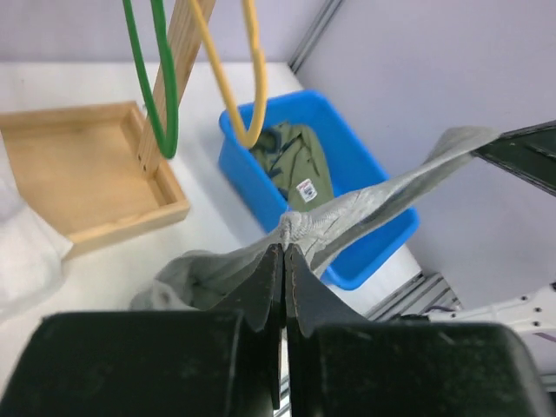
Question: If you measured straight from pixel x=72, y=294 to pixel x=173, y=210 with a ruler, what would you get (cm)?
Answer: roughly 18.8 cm

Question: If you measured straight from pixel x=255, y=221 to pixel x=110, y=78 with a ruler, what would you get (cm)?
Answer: roughly 41.7 cm

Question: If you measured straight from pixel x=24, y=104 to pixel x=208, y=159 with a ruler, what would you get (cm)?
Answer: roughly 32.6 cm

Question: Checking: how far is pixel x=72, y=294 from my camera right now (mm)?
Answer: roughly 480 mm

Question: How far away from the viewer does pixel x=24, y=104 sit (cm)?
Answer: roughly 57.7 cm

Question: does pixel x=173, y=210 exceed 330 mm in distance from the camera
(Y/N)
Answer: Y

